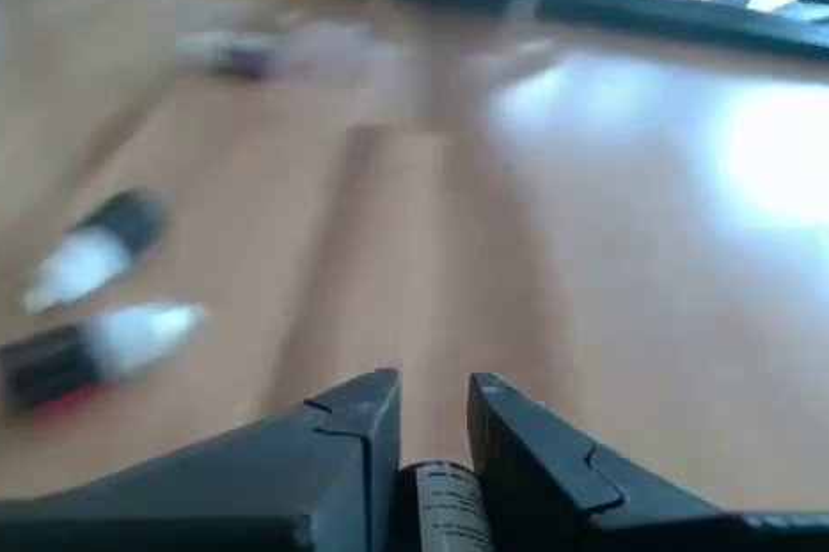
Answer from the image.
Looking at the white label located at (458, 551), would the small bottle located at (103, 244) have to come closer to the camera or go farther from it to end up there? closer
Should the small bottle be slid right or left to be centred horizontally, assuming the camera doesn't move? right
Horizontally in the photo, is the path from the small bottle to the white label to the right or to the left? right
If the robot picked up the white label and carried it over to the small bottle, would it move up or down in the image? up
